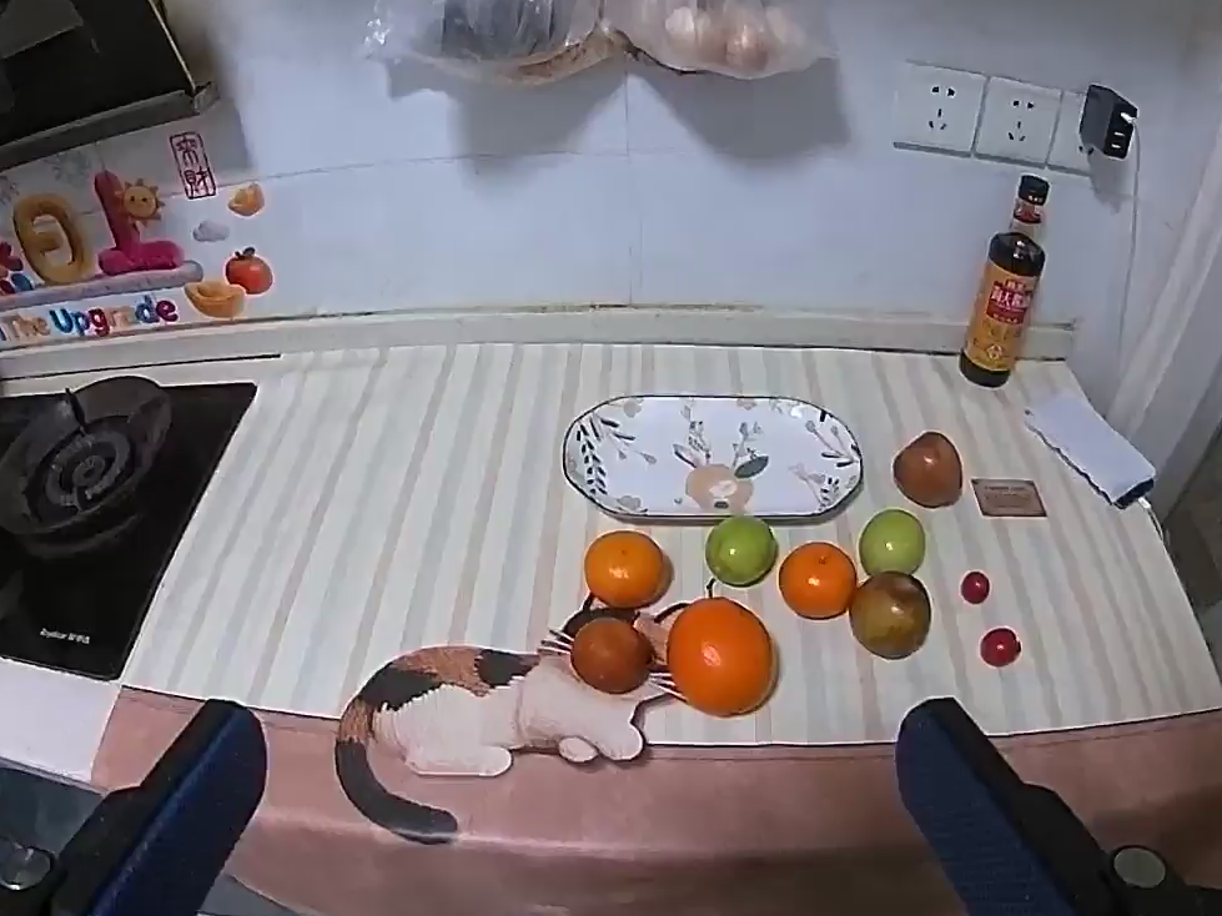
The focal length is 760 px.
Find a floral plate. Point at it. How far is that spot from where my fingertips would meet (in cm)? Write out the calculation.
Where the fingertips would meet: at (578, 678), depth: about 13.1 cm
Floral plate: at (660, 457), depth: about 70.6 cm
Ahead = object depth - fingertip depth = 70.6 - 13.1 = 57.5 cm
Right of the fingertips: about 7.6 cm
Down from the fingertips: about -5.6 cm
Straight-line distance = sqrt(ahead^2 + right^2 + down^2) = sqrt(57.5^2 + 7.6^2 + (-5.6)^2) = 58.3 cm
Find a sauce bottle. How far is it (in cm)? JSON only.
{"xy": [1014, 265], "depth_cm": 66.0}
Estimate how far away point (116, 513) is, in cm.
68.9
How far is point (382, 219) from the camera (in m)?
0.76
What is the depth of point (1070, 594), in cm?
57.2
